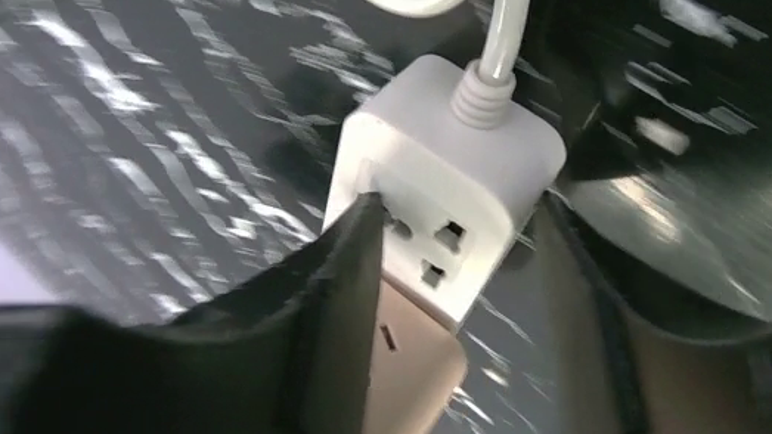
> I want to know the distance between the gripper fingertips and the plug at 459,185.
That's about 26 millimeters.
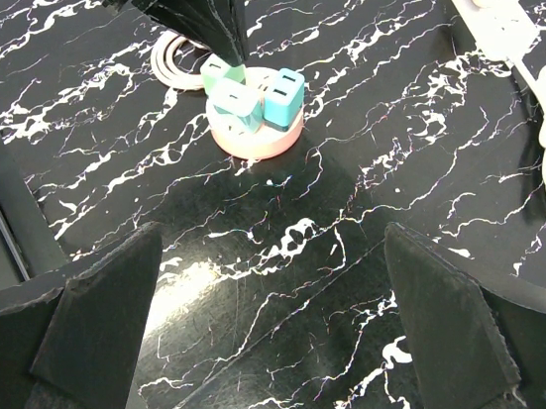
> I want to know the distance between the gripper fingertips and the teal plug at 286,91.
That's about 222 millimeters.
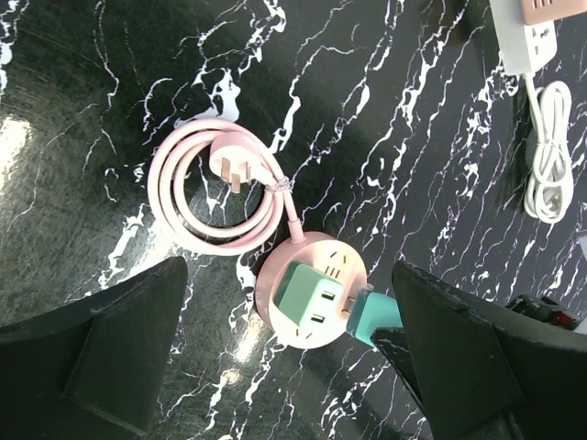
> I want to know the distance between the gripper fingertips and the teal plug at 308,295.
That's about 128 millimeters.
